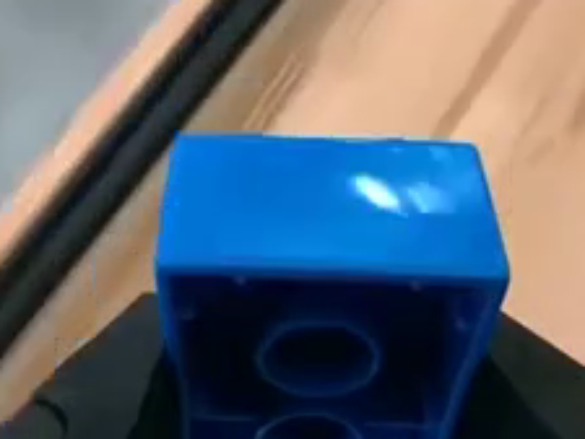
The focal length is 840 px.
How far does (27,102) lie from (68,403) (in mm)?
1398

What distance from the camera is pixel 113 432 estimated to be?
6.8cm

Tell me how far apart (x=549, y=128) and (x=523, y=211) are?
3.9 cm

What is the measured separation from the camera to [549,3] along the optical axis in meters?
0.373

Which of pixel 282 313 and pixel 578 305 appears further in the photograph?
pixel 578 305

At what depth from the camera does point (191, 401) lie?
89 mm

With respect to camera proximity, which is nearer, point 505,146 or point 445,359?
point 445,359

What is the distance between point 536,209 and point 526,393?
0.879ft

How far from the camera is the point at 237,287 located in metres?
0.079

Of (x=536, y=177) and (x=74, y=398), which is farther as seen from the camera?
(x=536, y=177)

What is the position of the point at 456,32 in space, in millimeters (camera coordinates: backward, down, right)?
(-369, -81, 70)

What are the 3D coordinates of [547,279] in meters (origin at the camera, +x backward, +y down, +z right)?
(-0.325, 0.022, 0.095)

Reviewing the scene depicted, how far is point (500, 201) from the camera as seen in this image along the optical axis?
33.8 centimetres

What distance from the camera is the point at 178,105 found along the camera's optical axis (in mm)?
353

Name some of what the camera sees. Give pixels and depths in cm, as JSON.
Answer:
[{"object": "small blue studded plastic brick", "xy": [318, 351], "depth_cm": 8.7}]

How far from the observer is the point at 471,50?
1.198 feet

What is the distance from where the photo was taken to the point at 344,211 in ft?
0.259
